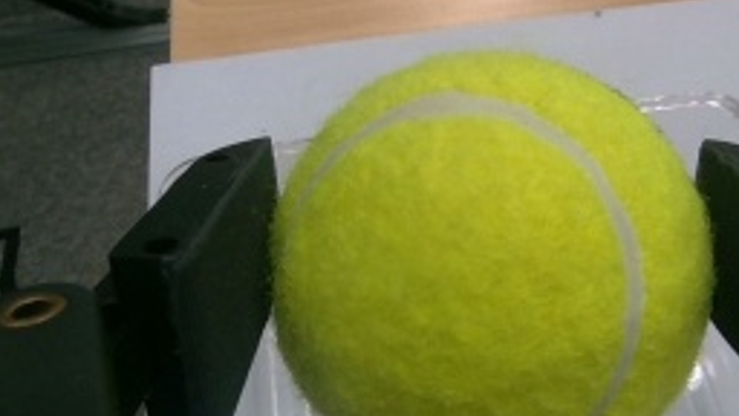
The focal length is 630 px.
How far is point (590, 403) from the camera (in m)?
0.085
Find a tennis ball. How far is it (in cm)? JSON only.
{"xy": [492, 244], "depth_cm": 8.0}
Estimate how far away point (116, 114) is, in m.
1.091
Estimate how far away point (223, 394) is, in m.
0.086
